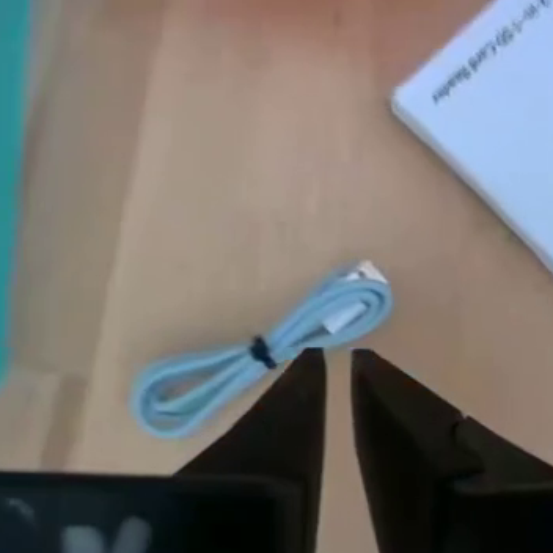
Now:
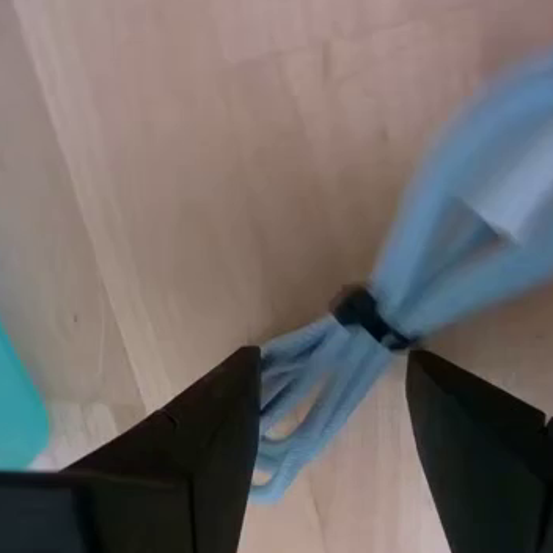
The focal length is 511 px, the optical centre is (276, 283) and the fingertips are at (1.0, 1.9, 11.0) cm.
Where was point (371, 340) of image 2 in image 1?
[261, 363]
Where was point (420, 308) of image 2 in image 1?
[289, 351]
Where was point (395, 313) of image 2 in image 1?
[278, 352]
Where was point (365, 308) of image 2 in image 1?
[260, 349]
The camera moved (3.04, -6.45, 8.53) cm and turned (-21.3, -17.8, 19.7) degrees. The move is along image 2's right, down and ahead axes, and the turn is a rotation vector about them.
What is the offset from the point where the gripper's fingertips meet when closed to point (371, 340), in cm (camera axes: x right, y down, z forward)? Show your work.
Same point in image 1: (261, 363)
Lens distortion: small
With the camera's turn undone = (261, 363) rotated by (21.3, 17.8, -19.7) degrees = (419, 144)
Disparity in y = 144 - 340 = -196 px
Pixels from centre = 144 - 283 = -139 px
Depth = (focal length · move down - pixels from centre · move ahead) / disparity = (511 · (-6.45) - (-139) · 8.53) / (-196) = (-3295.95 - (-1185.67)) / (-196) = -2110.28 / (-196) = 10.8 cm
Right of the camera = (x - centre x) · depth / focal length = (371 - 276) · 10.8 / 511 = 2.0 cm
Down from the camera = (y - centre y) · depth / focal length = (340 - 283) · 10.8 / 511 = 1.2 cm
From the fingertips = (right, down, depth) - fingertips = (2.0, 1.2, 10.8) - (1.0, 1.9, 11.0) = (1.0, -0.7, -0.2) cm
Between the fingers? yes
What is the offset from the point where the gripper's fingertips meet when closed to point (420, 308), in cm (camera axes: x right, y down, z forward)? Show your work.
Same point in image 1: (289, 351)
Lens distortion: small
With the camera's turn undone = (289, 351) rotated by (21.3, 17.8, -19.7) degrees = (445, 120)
Disparity in y = 120 - 308 = -188 px
Pixels from centre = 120 - 283 = -163 px
Depth = (focal length · move down - pixels from centre · move ahead) / disparity = (511 · (-6.45) - (-163) · 8.53) / (-188) = (-3295.95 - (-1390.39)) / (-188) = -1905.56 / (-188) = 10.1 cm
Right of the camera = (x - centre x) · depth / focal length = (420 - 276) · 10.1 / 511 = 2.8 cm
Down from the camera = (y - centre y) · depth / focal length = (308 - 283) · 10.1 / 511 = 0.5 cm
From the fingertips = (right, down, depth) - fingertips = (2.8, 0.5, 10.1) - (1.0, 1.9, 11.0) = (1.8, -1.4, -0.9) cm
Between the fingers? maybe
